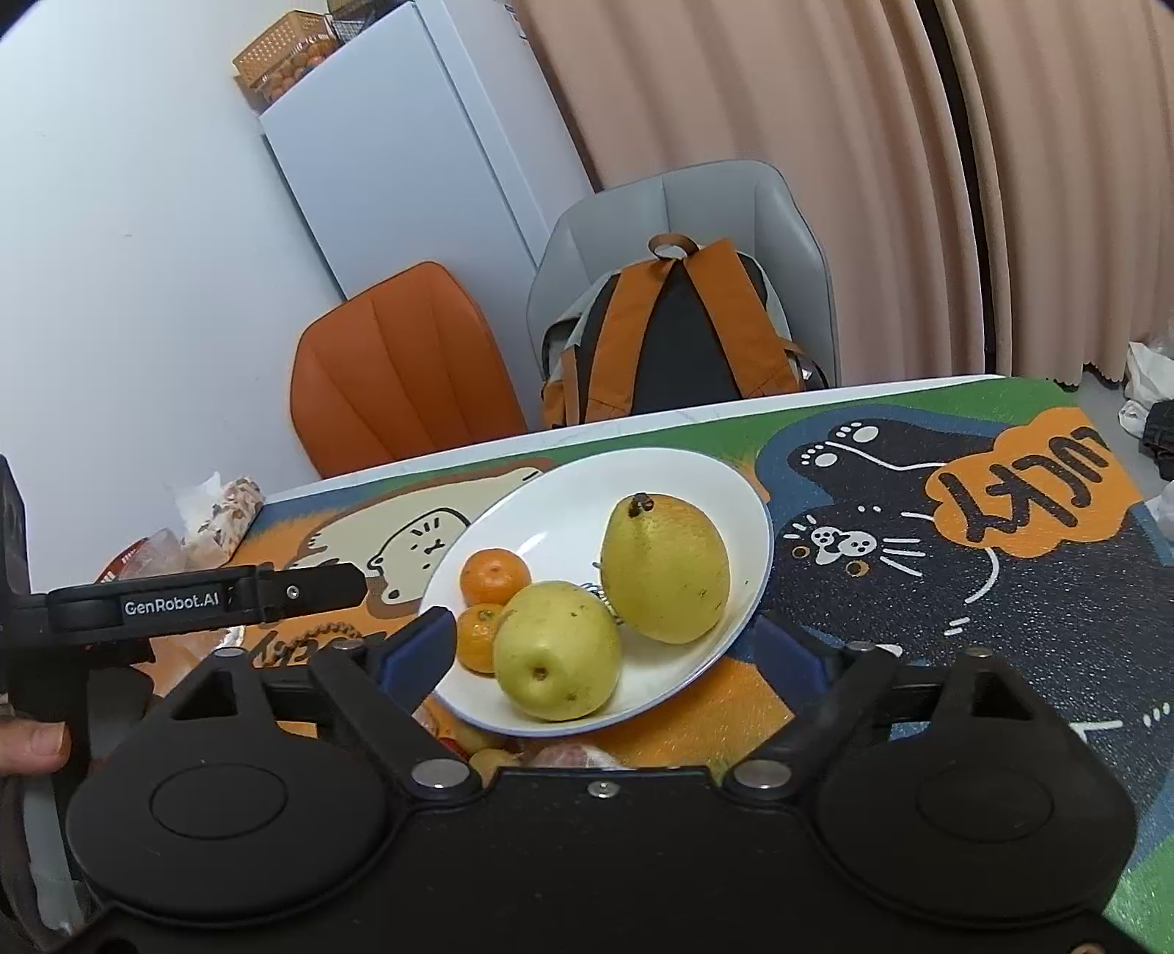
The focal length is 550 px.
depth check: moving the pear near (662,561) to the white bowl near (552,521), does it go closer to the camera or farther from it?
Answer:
Farther
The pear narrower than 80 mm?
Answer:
Yes
